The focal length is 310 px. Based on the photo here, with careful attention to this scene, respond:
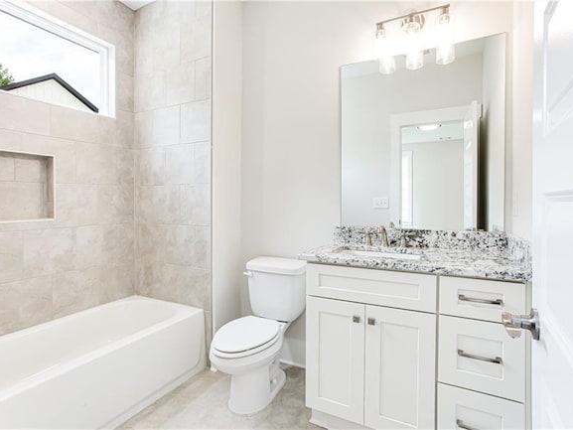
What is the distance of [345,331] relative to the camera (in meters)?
1.49

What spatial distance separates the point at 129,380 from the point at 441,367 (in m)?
1.60

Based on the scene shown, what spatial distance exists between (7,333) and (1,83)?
1467 millimetres

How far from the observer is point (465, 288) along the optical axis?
123 centimetres

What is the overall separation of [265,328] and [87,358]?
90 centimetres

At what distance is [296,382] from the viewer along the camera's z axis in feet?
6.74

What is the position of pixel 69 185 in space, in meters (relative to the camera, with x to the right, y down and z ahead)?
(-1.48, -0.20, 2.16)

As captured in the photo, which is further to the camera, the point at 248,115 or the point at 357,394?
the point at 248,115

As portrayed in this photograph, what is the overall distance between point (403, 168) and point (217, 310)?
1.62m

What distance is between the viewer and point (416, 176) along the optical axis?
182 centimetres

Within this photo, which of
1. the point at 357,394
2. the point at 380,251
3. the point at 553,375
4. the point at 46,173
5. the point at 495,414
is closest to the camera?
the point at 553,375

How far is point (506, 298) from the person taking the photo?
3.76 ft

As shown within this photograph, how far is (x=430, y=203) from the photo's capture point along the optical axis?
1790mm

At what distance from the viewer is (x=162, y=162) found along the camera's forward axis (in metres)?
2.44

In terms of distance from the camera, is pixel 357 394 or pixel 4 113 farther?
pixel 4 113

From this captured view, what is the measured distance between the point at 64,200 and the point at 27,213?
0.68 feet

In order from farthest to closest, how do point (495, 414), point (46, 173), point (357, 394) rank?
point (46, 173)
point (357, 394)
point (495, 414)

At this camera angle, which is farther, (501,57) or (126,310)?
(126,310)

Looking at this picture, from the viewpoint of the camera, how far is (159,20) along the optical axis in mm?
2456

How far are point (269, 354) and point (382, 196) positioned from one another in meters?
1.16

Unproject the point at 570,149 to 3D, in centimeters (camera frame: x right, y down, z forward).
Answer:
(42, -10, 43)

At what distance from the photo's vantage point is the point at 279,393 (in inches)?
76.0

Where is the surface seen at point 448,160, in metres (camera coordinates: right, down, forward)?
(0.94, -0.32, 1.74)
